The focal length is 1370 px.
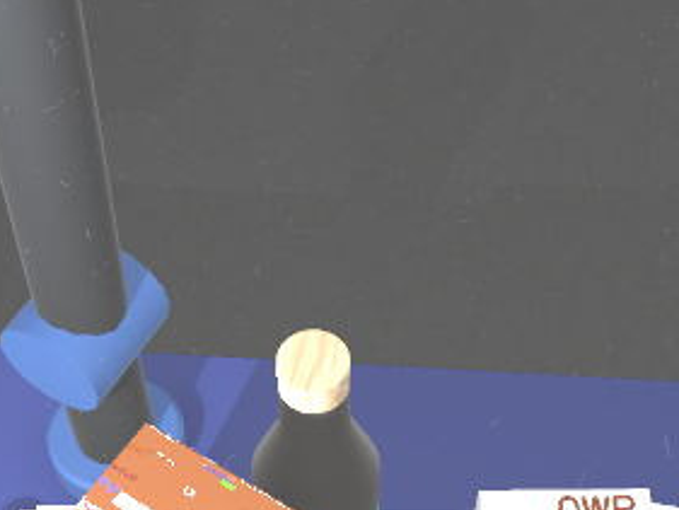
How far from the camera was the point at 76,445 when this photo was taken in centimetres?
104.2

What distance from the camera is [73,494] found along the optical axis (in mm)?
1047

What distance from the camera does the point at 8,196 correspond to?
789 mm

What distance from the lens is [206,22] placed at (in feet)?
7.494

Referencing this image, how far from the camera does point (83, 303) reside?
861 millimetres
